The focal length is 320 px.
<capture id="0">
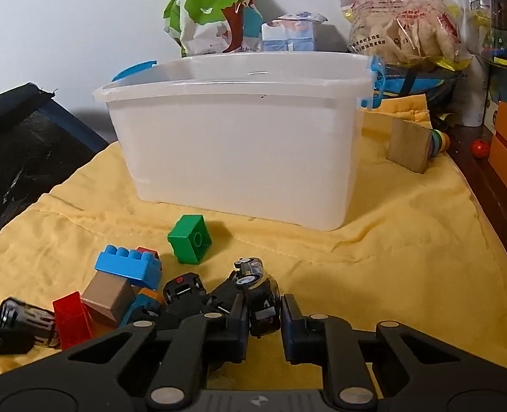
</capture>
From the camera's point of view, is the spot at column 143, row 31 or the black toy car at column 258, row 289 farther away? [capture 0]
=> spot at column 143, row 31
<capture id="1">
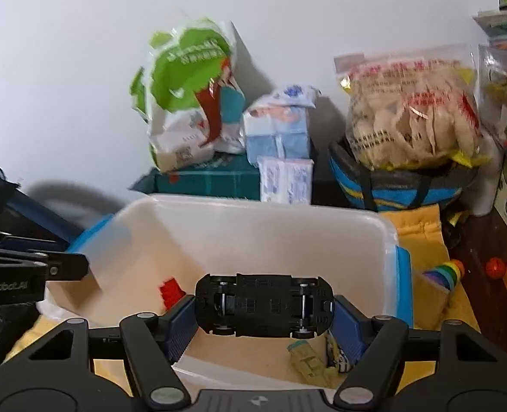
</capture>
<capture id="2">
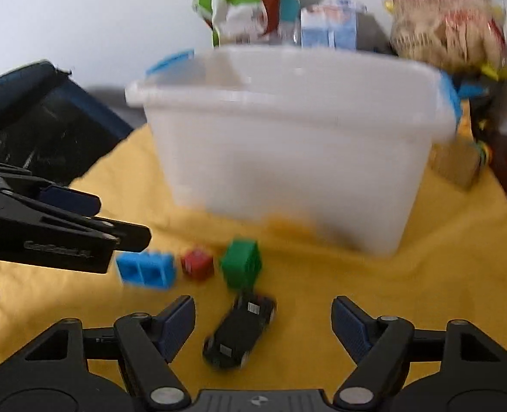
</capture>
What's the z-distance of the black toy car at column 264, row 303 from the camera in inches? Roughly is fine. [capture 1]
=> 5
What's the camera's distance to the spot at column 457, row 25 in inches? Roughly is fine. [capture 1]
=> 18
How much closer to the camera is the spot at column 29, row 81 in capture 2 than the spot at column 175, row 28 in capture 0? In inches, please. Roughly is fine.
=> 6
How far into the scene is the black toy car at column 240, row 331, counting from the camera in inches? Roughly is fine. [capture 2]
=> 8
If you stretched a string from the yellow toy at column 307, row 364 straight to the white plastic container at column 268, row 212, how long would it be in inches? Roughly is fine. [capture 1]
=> 6
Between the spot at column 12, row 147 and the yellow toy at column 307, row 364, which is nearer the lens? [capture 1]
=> yellow toy at column 307, row 364
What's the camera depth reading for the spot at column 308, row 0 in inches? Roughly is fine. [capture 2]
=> 24
